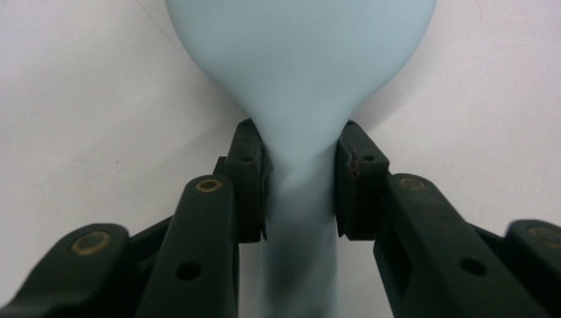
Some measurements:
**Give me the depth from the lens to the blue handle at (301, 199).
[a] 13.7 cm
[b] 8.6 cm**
b

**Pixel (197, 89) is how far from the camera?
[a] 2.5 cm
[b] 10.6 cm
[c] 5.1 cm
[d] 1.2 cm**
b

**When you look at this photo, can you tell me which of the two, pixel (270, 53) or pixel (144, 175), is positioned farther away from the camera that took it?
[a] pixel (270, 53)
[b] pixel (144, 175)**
b

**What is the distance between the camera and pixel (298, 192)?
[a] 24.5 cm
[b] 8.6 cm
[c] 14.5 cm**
b

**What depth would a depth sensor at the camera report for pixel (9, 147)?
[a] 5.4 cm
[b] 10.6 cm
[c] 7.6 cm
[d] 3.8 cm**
b

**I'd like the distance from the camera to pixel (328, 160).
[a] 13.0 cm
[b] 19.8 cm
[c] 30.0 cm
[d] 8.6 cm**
d

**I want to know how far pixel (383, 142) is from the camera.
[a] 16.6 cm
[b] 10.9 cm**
b

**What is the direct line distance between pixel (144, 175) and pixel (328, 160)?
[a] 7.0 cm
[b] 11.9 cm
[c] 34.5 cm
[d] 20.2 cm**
a

